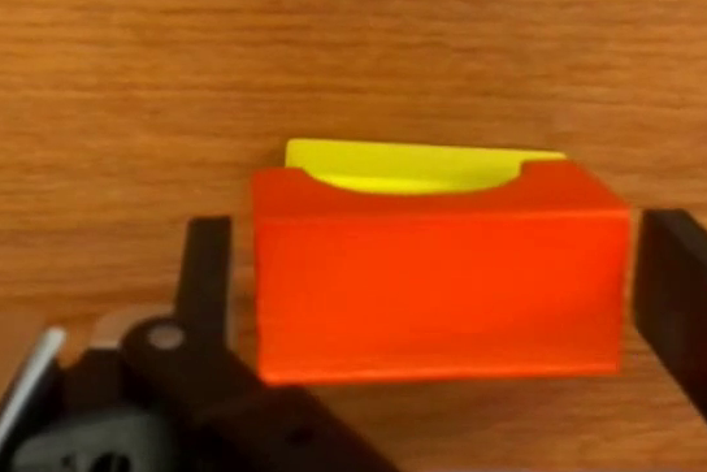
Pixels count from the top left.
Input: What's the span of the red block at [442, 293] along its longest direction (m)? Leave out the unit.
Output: 0.06
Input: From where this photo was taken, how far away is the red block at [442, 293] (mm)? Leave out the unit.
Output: 154
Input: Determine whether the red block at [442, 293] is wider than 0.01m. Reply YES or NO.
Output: YES
